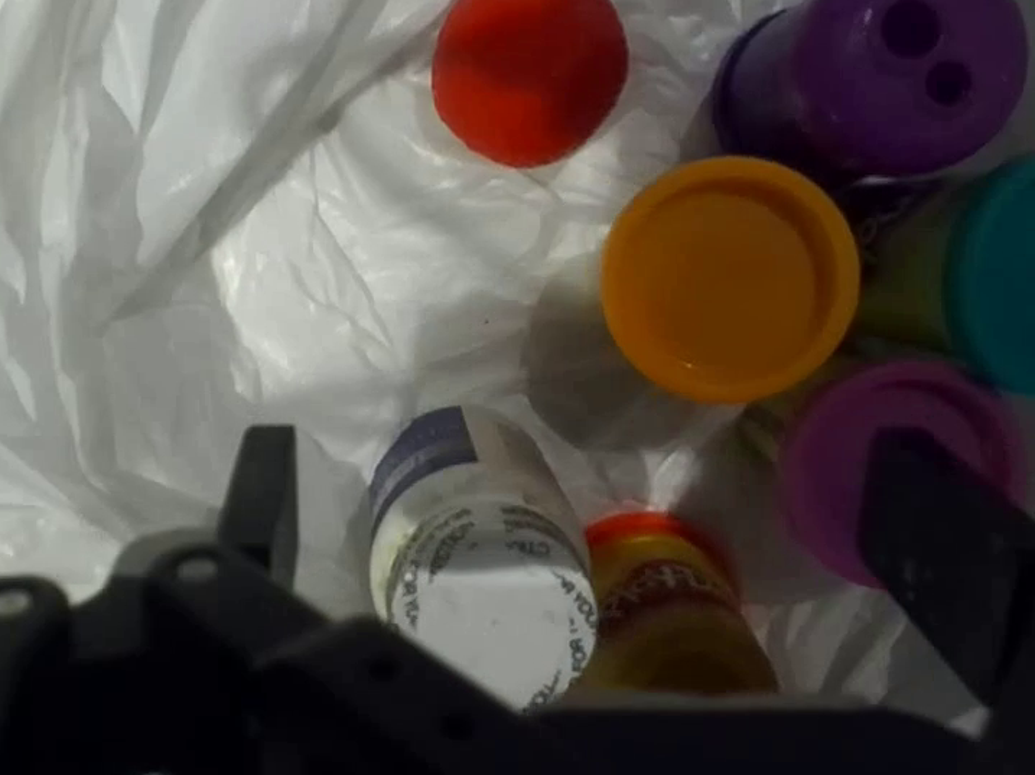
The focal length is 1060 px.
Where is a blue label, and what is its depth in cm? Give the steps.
Position in the image: (433, 446)
Opposite edges: (373, 483), (466, 426)
Apparent size = sqrt((466 - 373)**2 + (483 - 426)**2) = 109 px
Actual size ~ 2.7 cm
Distance = focal length * actual size / apparent size = 1060 * 2.7 / 109 = 26.3 cm
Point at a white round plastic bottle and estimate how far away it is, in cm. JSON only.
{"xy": [478, 573], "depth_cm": 19.8}
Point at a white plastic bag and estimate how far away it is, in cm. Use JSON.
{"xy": [260, 259], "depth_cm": 26.7}
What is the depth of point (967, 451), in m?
0.227
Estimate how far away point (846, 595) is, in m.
0.276
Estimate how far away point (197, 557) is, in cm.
11.5
